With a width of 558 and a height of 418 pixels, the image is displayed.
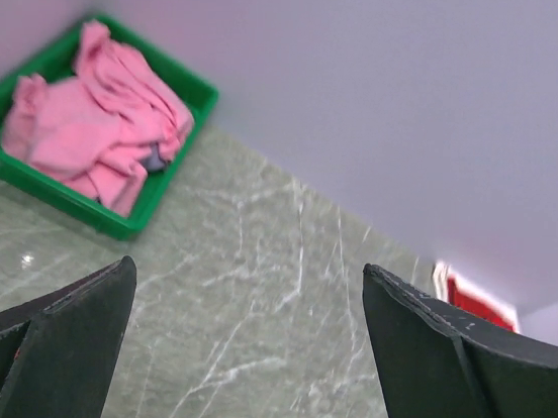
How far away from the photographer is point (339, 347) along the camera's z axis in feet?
2.146

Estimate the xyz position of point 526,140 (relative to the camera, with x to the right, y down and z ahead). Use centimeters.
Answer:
(43.2, -11.9, 70.7)

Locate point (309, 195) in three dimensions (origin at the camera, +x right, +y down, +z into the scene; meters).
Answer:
(0.064, -0.028, 0.838)

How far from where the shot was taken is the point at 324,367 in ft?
2.024

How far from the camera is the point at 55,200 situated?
0.492 meters

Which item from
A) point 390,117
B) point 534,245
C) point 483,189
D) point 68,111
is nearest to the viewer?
point 68,111

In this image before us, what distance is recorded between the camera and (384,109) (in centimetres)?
71.6

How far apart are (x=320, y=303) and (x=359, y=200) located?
0.275 meters

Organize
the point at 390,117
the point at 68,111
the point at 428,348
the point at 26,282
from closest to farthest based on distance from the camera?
the point at 428,348
the point at 26,282
the point at 68,111
the point at 390,117

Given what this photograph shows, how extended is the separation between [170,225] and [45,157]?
0.636 ft

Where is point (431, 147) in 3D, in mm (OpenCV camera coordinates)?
(283, -114, 750)

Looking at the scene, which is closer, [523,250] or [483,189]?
[483,189]

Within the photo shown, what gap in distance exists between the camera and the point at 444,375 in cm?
8.3

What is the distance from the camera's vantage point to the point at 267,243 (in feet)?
2.270

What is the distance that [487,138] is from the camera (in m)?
0.717

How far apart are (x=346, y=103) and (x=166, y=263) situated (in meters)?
0.421

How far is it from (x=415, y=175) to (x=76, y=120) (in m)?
0.611

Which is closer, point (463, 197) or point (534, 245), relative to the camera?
point (463, 197)

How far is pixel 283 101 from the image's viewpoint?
74.1cm

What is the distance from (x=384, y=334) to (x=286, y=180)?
2.311 feet

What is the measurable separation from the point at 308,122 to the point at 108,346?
681mm

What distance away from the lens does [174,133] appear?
2.070ft
